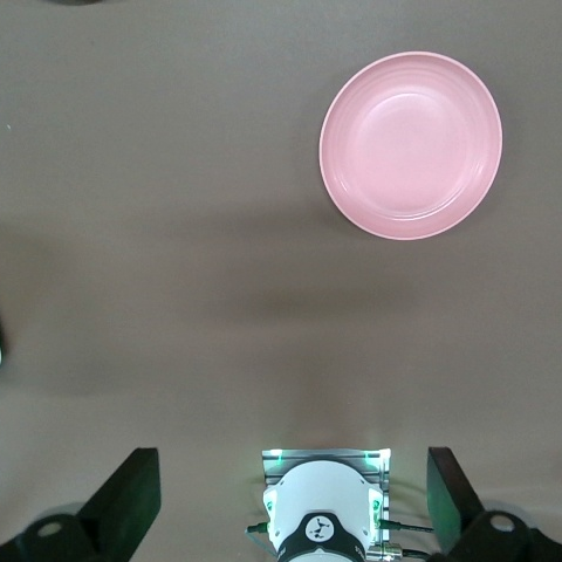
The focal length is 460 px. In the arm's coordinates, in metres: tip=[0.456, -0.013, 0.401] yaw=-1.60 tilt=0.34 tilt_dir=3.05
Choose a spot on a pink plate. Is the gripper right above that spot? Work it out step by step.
Pink plate: at (411, 129)
Going straight down, the gripper lands at: (321, 194)
Gap right in the picture ≈ 0.102 m
Gap up in the picture ≈ 0.072 m
Picture right, in the arm's axes = (cos(yaw), sin(yaw)) = (cos(-1.60), sin(-1.60)) = (-0.029, -1.000)
Picture up, in the arm's axes = (-sin(yaw), cos(yaw)) = (1.000, -0.029)
Move = gap right × picture right + gap up × picture up = 0.102 × (-0.029, -1.000) + 0.072 × (1.000, -0.029) = (0.069, -0.104) m
Target = tip + move = (0.456, -0.013) + (0.069, -0.104) = (0.525, -0.117) m
Distance to move = √(0.069² + (-0.104)²) = 0.125 m
Lined up (within 0.02 m)? 0.125 ≥ 0.02, so no
